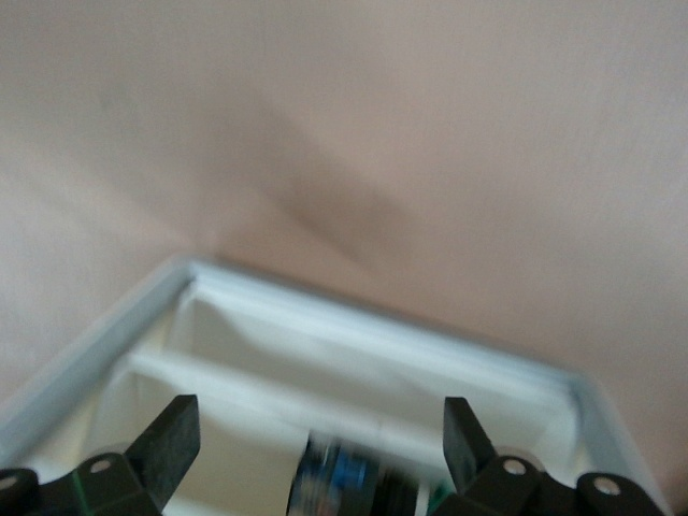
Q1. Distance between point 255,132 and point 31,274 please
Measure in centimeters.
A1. 22.9 cm

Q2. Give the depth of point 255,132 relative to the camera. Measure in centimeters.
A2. 23.7 cm

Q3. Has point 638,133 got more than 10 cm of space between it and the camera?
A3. Yes

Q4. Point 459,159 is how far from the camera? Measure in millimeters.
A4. 222 mm

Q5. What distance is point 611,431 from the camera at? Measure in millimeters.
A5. 224 mm

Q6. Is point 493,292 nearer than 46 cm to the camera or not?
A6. Yes

